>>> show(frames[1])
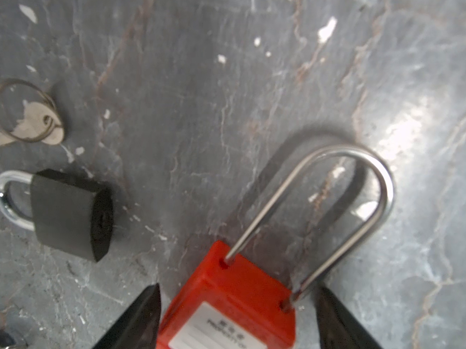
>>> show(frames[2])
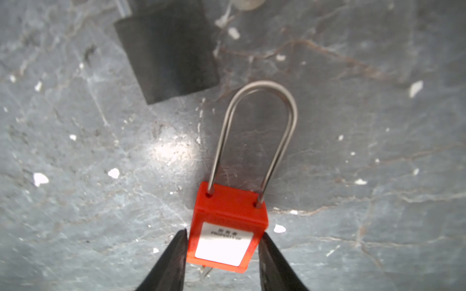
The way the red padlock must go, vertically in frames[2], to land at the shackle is up.
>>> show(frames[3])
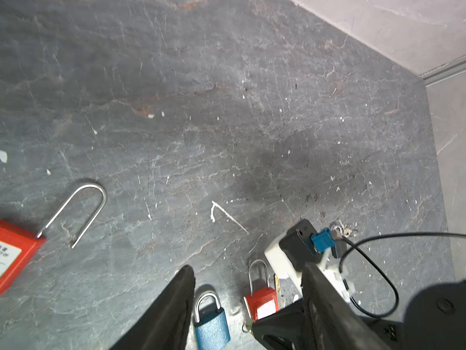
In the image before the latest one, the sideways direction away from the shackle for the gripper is left.
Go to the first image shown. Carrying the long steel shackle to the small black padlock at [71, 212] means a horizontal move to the left in the frame.
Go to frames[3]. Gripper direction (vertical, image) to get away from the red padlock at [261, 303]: up.
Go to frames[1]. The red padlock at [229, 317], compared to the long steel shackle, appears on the left side in the image.
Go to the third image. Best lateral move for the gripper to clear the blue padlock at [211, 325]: right.
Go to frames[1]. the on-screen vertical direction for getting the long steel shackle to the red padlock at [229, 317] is down
